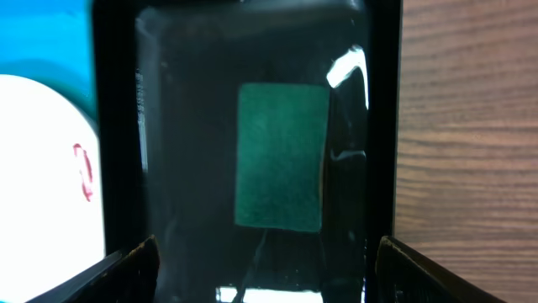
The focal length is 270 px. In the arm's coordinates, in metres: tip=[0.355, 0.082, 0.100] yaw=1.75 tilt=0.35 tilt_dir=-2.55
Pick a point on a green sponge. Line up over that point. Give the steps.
Green sponge: at (282, 114)
Where the gripper would land: (284, 193)
Offset right in the picture ≈ -0.002 m
Offset up in the picture ≈ 0.049 m
Picture right, in the arm's axes = (cos(yaw), sin(yaw)) = (cos(1.75), sin(1.75)) = (-0.178, 0.984)
Picture up, in the arm's axes = (-sin(yaw), cos(yaw)) = (-0.984, -0.178)
Move = offset right × picture right + offset up × picture up = -0.002 × (-0.178, 0.984) + 0.049 × (-0.984, -0.178) = (-0.048, -0.011) m
New position = tip + move = (0.355, 0.082) + (-0.048, -0.011) = (0.307, 0.071) m
Length of the move = √((-0.048)² + (-0.011)²) = 0.049 m
Already lined up (within 0.02 m)? 0.049 ≥ 0.02, so no
